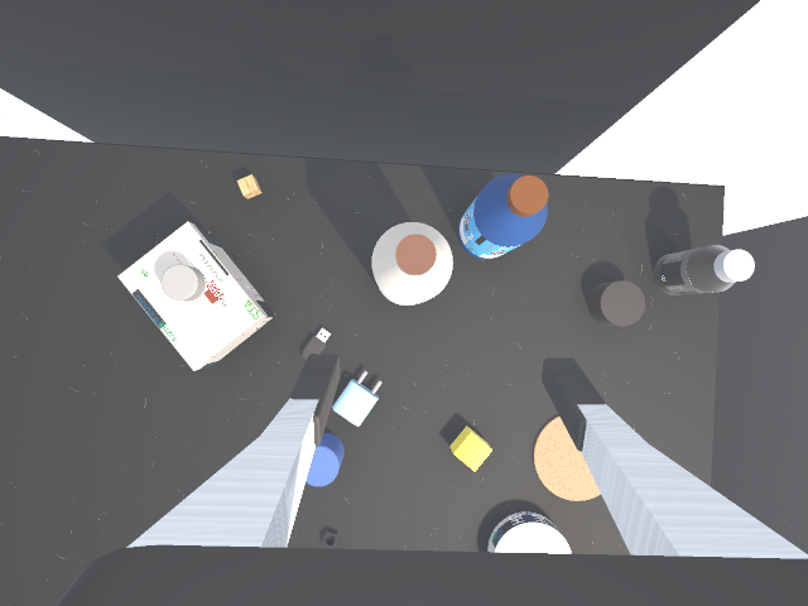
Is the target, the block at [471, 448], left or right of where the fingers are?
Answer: right
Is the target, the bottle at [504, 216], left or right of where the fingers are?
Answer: right
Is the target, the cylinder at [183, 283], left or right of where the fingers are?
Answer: left
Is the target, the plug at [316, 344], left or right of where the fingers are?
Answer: left
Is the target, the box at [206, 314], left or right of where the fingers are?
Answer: left
